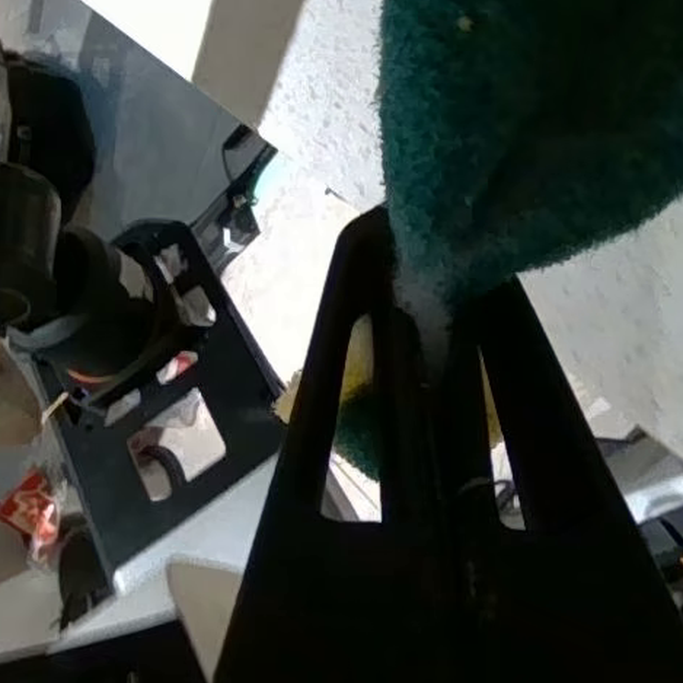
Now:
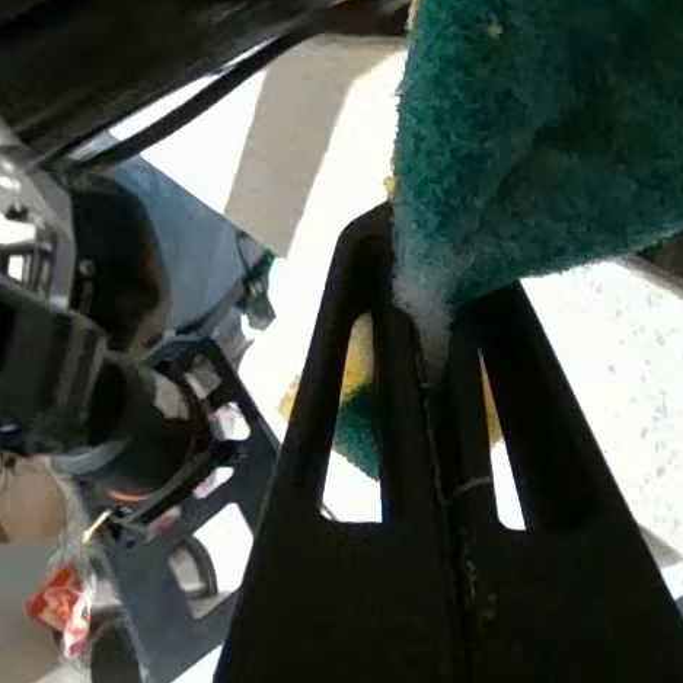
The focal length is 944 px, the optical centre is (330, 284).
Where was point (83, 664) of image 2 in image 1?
[51, 568]
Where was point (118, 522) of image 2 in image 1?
[77, 404]
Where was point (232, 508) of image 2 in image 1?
[195, 396]
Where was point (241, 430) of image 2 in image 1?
[207, 316]
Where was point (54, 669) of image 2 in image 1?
[22, 571]
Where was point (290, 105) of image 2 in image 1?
out of view
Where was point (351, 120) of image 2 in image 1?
out of view
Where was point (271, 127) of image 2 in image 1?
out of view
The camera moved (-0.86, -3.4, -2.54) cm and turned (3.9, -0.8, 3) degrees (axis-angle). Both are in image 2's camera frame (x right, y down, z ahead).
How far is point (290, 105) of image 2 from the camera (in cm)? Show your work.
Same point in image 1: out of view, so can't triangulate
Depth by eye ≈ 63.4 cm
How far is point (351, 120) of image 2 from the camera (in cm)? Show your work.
Same point in image 1: out of view, so can't triangulate
Depth by eye ≈ 58.6 cm
